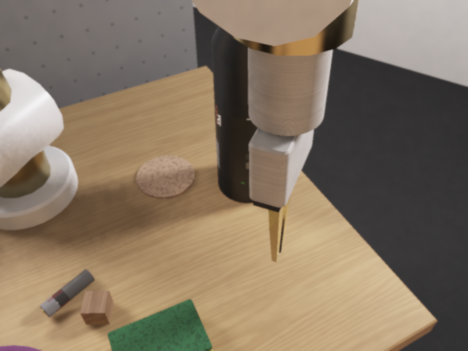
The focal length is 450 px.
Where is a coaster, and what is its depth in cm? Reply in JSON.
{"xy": [165, 177], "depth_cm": 68.0}
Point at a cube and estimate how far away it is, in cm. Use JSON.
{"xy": [96, 308], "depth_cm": 50.5}
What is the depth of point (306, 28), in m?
0.235
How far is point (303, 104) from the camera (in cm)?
31.4
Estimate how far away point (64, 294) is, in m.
0.529
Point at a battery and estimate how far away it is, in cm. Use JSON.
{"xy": [66, 293], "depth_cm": 53.0}
